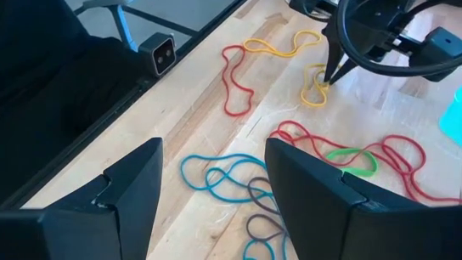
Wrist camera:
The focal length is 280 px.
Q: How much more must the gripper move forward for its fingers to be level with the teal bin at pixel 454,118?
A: 18.9 cm more.
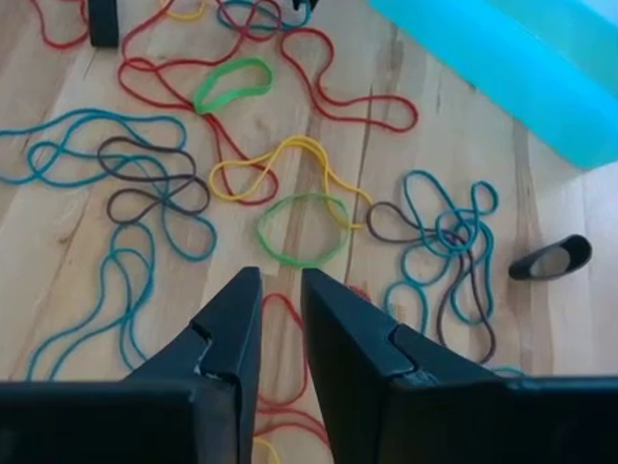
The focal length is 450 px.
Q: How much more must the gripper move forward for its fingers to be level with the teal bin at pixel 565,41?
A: 32.4 cm more.
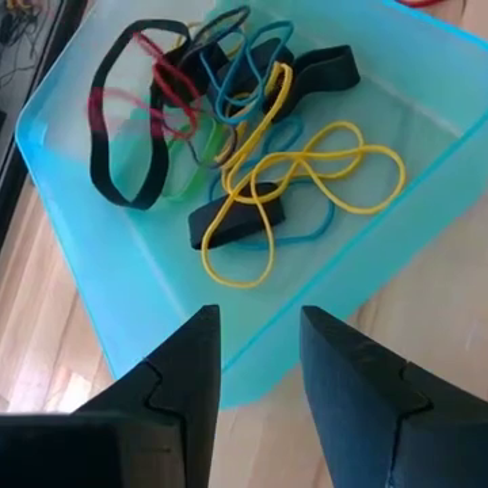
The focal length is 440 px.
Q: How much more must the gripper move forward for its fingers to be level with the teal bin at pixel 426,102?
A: 12.1 cm more.
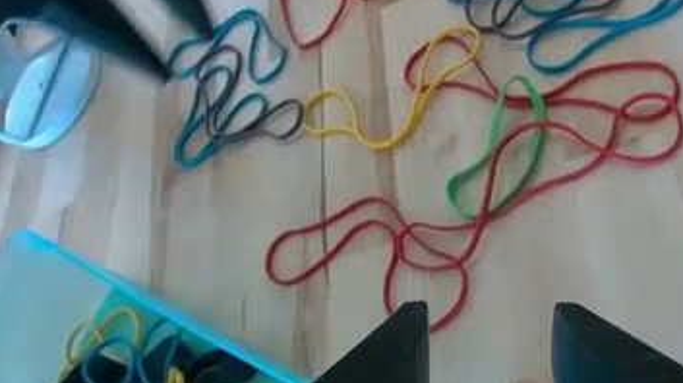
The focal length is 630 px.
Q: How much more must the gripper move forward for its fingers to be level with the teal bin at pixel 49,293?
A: 24.2 cm more.
